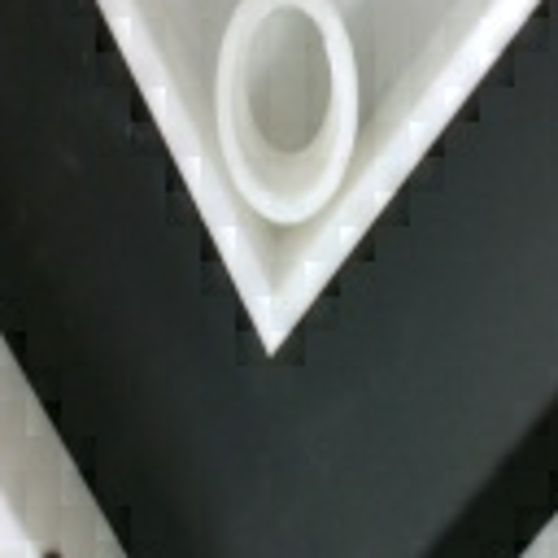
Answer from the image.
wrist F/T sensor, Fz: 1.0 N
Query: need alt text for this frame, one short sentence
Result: Close-up of a white V-shaped corner with a round tube inside it, against a dark surface.
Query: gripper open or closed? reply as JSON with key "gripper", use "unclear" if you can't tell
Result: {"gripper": "unclear"}
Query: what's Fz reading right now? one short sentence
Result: Fz is reading 1.0 N.
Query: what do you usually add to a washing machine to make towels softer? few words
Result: Fabric softener
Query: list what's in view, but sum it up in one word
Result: Parts
Query: how far is it point 442,15 to the round socket located at 285,102
Result: 1.7 inches
